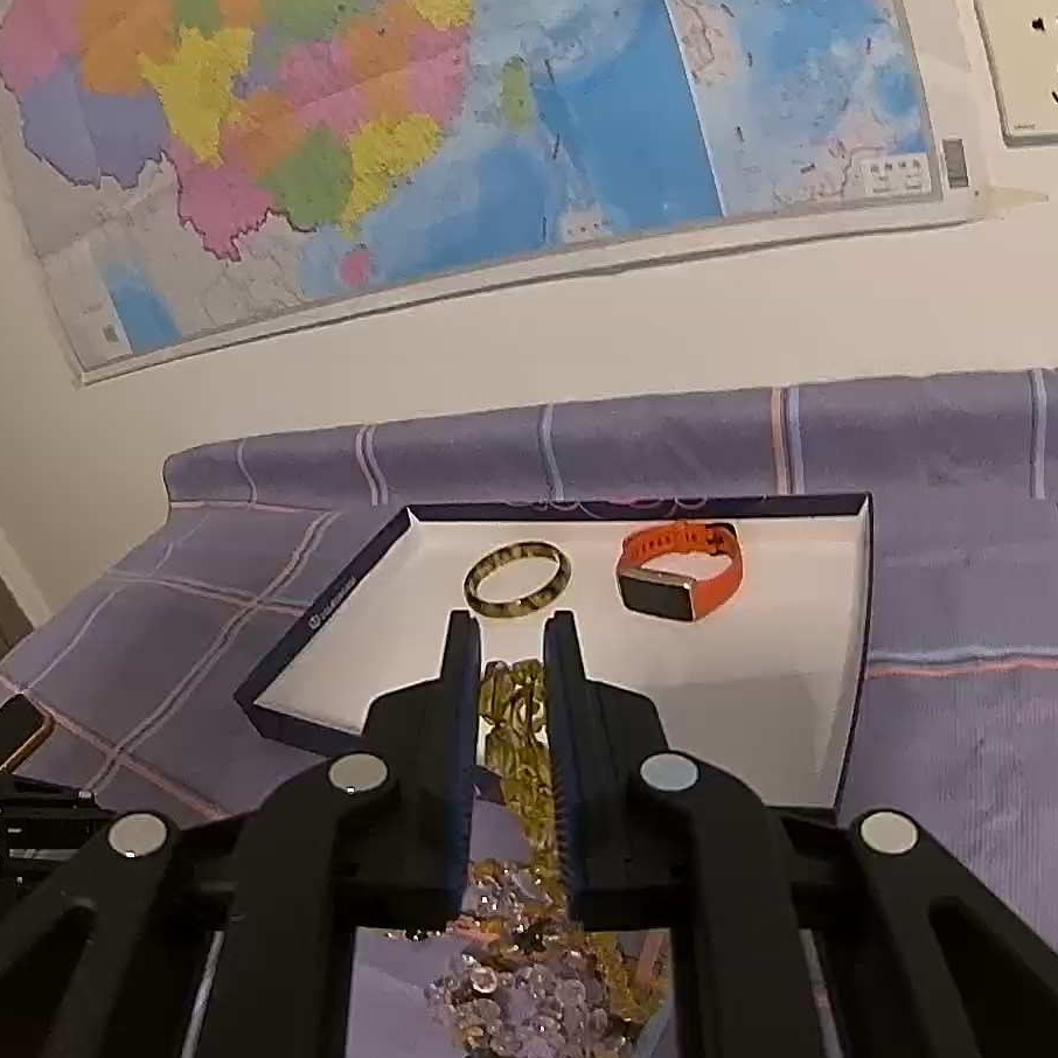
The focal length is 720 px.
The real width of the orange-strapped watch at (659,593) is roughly 6.3 cm.
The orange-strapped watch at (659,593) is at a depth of 34.4 cm.
